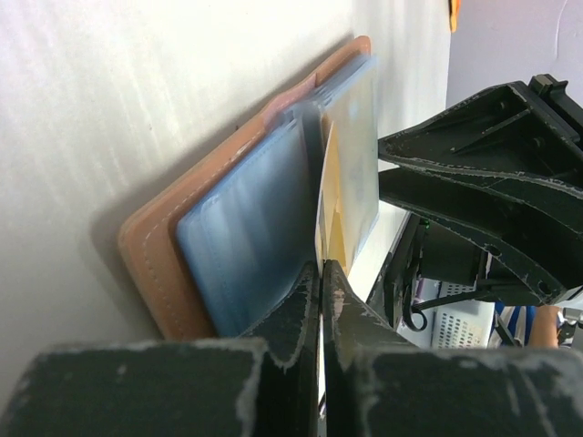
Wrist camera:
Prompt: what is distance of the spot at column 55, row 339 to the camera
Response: 7.9cm

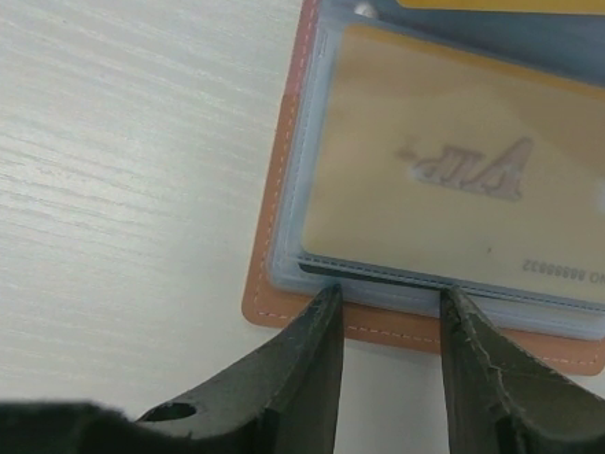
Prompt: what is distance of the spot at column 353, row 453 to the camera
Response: 16.5cm

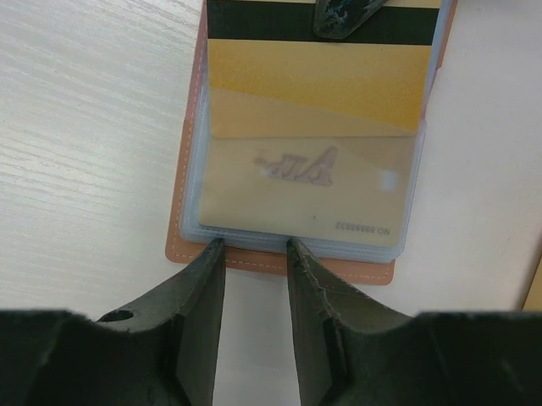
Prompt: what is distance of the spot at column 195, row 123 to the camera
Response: 14.1cm

